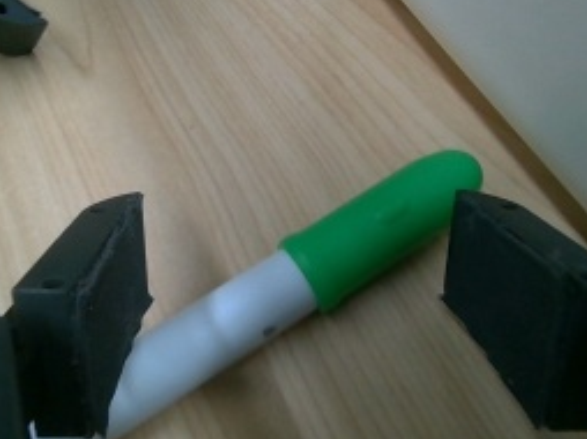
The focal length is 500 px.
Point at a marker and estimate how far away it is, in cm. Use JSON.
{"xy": [368, 229], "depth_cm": 10.2}
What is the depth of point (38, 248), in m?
0.124
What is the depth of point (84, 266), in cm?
6.7
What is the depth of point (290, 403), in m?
0.102
